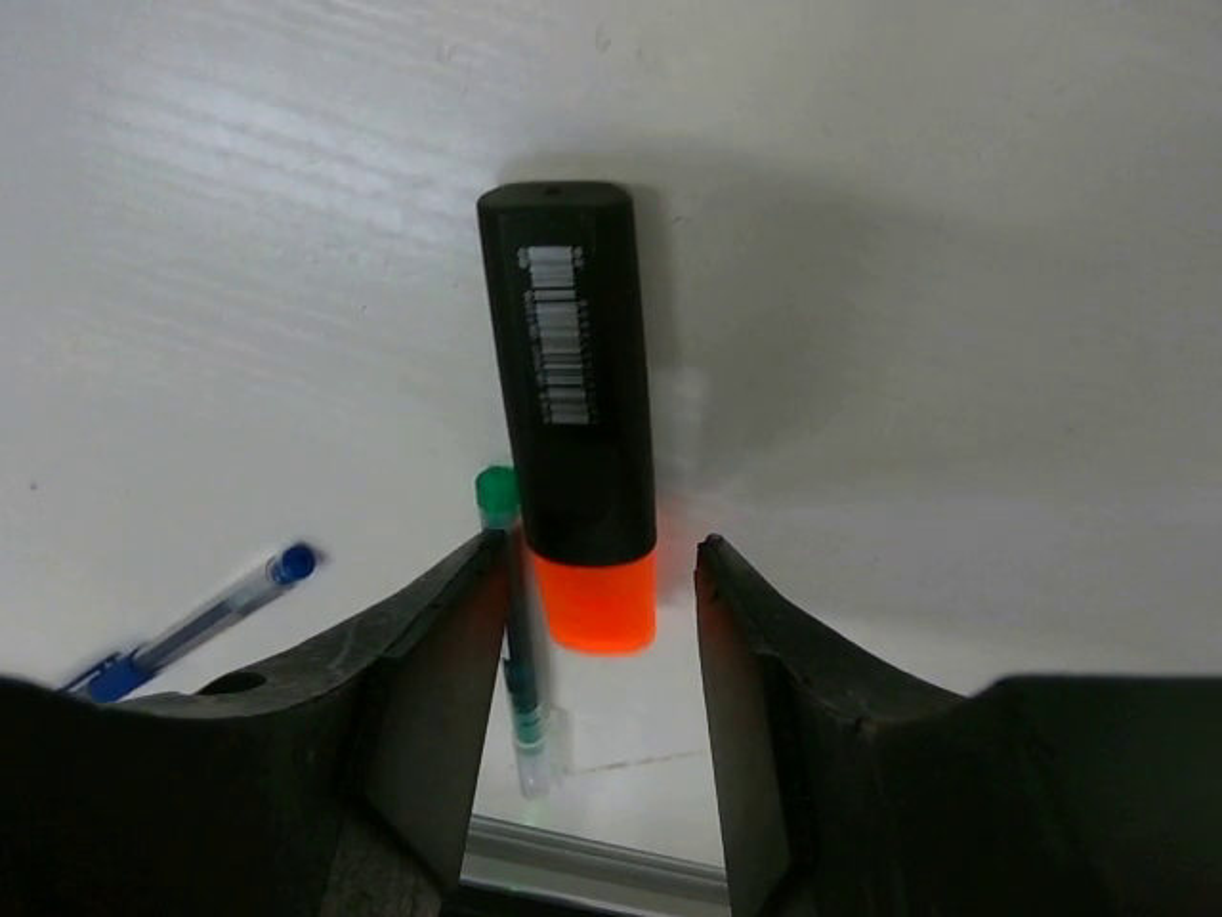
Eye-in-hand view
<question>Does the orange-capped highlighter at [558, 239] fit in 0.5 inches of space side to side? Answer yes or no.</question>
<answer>No.</answer>
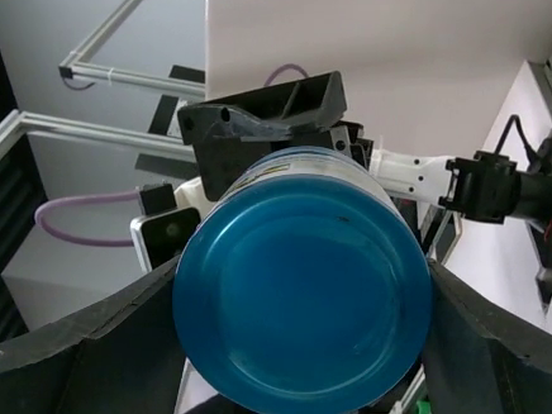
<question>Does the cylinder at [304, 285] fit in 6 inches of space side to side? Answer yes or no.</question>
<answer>Yes.</answer>
